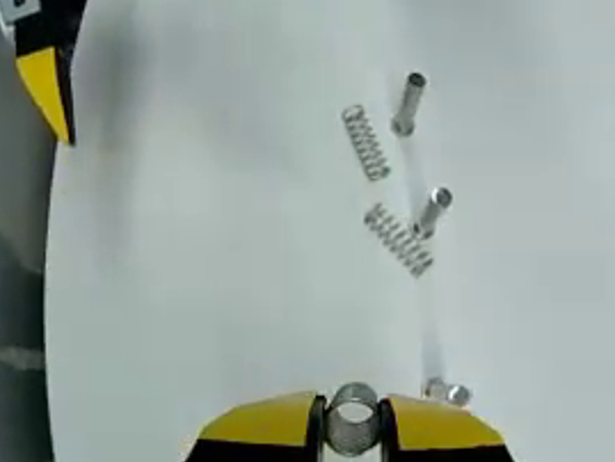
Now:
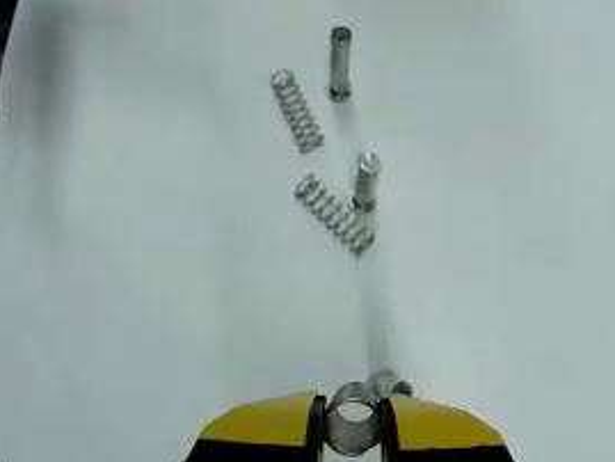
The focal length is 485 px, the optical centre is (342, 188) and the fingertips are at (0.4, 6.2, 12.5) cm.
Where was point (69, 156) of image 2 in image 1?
[138, 174]
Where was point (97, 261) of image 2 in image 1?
[169, 273]
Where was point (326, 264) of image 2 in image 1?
[390, 284]
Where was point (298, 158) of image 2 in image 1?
[365, 186]
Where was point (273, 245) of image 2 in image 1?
[339, 266]
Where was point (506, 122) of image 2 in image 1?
[547, 161]
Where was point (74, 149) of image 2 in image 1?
[142, 168]
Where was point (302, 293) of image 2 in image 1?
[367, 309]
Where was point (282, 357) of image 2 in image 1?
[345, 365]
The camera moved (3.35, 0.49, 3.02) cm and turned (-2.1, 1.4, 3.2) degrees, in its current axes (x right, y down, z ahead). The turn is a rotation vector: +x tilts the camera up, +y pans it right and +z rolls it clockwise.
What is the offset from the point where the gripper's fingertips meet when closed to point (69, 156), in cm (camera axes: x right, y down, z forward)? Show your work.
Same point in image 1: (138, 174)
Lens distortion: too large to triangulate
Depth ≈ 28.5 cm
Right of the camera ≈ -18.1 cm
Down from the camera ≈ -2.1 cm
From the fingertips = (right, down, depth) − fingertips = (-18.1, -2.1, 28.5) − (0.4, 6.2, 12.5) = (-18.5, -8.3, 16.0) cm
Is that point where the fingertips would close? no
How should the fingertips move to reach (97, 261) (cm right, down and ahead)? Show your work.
Same point in image 1: (169, 273)
Lens distortion: too large to triangulate
Depth ≈ 26.2 cm
Right of the camera ≈ -14.7 cm
Down from the camera ≈ 4.4 cm
From the fingertips = (right, down, depth) − fingertips = (-14.7, 4.4, 26.2) − (0.4, 6.2, 12.5) = (-15.1, -1.8, 13.7) cm
Is that point where the fingertips would close? no
